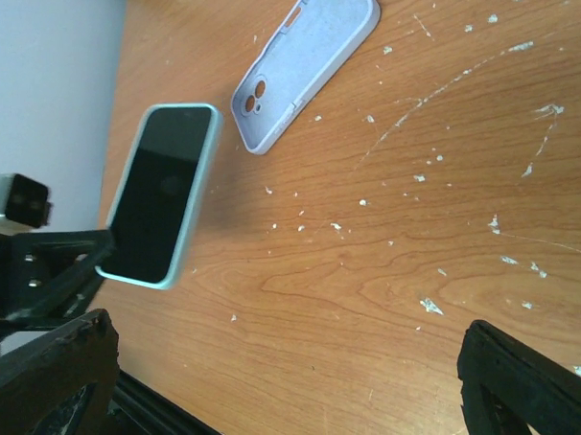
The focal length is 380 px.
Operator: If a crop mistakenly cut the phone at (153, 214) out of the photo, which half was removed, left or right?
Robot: left
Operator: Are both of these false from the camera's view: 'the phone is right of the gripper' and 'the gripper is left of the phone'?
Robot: yes
